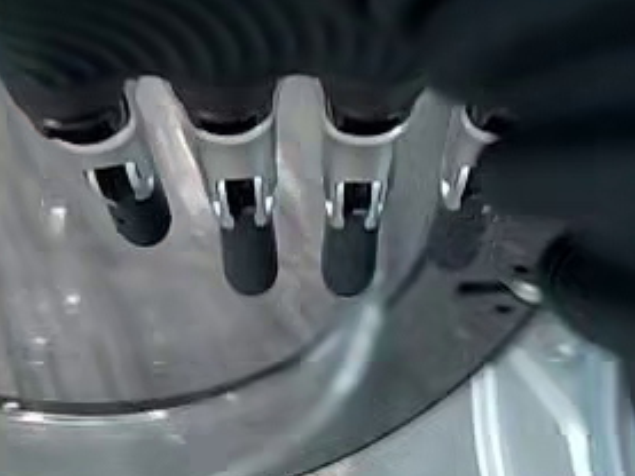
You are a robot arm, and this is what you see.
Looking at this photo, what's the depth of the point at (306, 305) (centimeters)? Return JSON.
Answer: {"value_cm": 26.4}
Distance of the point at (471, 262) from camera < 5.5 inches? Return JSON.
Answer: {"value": false}
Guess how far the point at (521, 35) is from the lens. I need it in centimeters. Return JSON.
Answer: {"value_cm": 6.6}
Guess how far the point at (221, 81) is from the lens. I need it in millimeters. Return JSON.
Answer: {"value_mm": 96}
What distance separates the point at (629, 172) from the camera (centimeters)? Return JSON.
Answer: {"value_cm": 6.3}
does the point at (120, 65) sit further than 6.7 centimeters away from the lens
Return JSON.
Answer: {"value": true}
